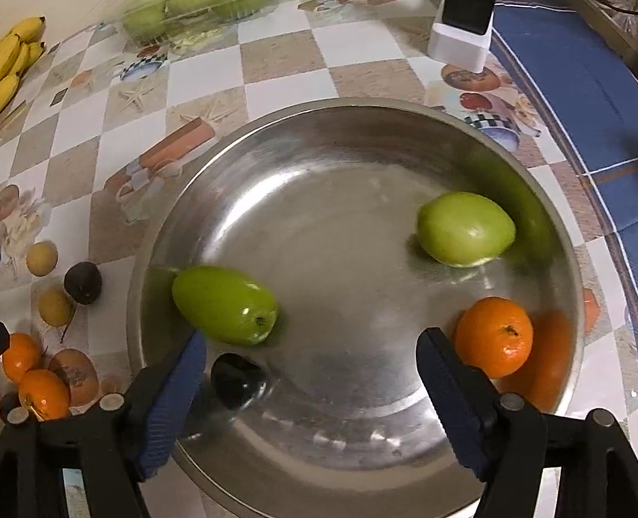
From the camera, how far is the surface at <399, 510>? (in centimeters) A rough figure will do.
Around 13 cm.
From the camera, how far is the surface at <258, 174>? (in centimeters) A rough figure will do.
Around 20 cm.
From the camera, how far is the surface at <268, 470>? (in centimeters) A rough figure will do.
Around 15 cm.
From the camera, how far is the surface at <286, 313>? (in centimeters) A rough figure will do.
Around 19 cm.
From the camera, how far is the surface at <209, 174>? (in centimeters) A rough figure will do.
Around 19 cm.
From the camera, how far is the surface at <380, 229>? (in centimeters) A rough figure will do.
Around 20 cm.
